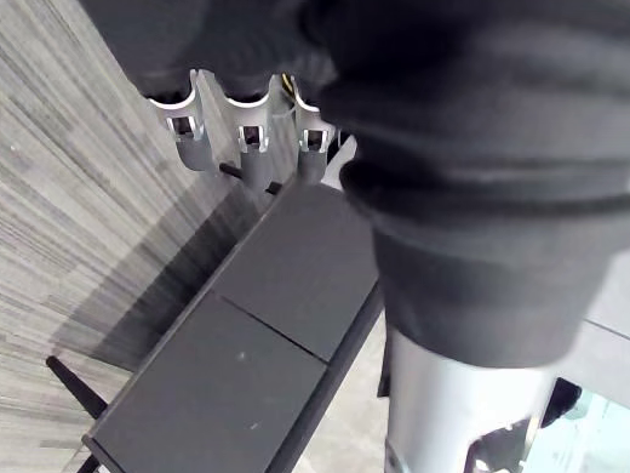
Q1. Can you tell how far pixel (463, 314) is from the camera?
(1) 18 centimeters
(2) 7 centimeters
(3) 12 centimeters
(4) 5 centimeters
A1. 2

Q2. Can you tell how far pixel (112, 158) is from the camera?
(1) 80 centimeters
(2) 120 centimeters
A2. 1

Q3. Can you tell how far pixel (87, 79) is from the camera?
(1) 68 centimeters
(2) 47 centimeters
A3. 1

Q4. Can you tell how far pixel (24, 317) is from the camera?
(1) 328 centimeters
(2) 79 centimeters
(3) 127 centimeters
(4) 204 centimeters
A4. 2

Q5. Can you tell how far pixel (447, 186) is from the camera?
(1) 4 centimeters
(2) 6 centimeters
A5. 2

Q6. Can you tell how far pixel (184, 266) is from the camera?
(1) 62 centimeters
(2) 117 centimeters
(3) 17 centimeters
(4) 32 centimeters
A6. 2

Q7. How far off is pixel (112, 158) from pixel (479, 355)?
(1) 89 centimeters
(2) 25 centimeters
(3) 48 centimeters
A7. 1

